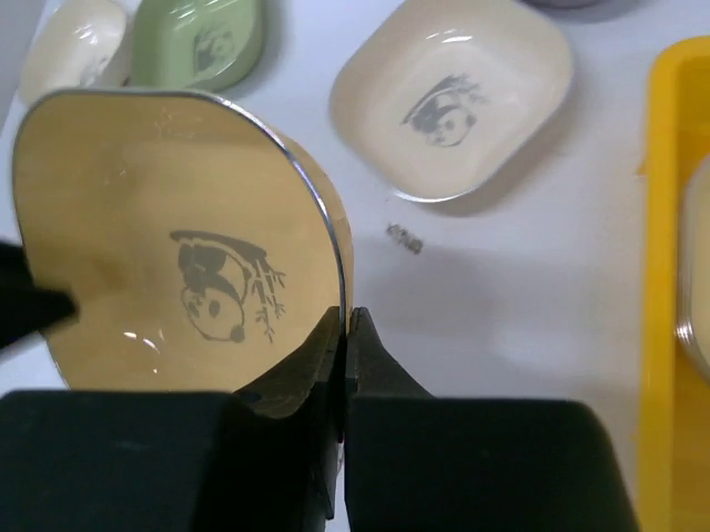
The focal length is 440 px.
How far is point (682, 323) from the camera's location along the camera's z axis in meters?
0.196

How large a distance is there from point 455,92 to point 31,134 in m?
0.262

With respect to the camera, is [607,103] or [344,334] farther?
[607,103]

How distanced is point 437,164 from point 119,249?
0.211 metres

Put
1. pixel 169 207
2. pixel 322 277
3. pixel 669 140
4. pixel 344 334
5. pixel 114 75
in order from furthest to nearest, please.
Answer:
pixel 114 75 > pixel 669 140 > pixel 169 207 > pixel 322 277 > pixel 344 334

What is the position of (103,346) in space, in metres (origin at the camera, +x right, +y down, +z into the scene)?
(-0.113, 0.036, 0.187)

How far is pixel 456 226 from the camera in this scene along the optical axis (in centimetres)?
29.5

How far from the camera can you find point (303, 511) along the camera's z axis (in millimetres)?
65

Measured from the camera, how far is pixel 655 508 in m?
0.177

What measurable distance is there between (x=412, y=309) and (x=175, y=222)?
167 mm

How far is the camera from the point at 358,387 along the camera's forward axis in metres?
0.081

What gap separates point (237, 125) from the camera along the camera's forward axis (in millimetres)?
142

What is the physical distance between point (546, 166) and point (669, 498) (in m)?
0.191

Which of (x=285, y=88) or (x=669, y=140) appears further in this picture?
(x=285, y=88)

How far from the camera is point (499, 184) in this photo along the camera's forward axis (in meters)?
0.291

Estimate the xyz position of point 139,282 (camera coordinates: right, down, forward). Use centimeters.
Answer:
(-10.0, 0.8, 19.1)

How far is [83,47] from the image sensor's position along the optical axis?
495 millimetres

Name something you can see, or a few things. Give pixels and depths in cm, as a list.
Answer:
- green plate (200, 44): 43.1 cm
- cream plate (455, 105): 31.6 cm
- pale plate (72, 44): 49.6 cm
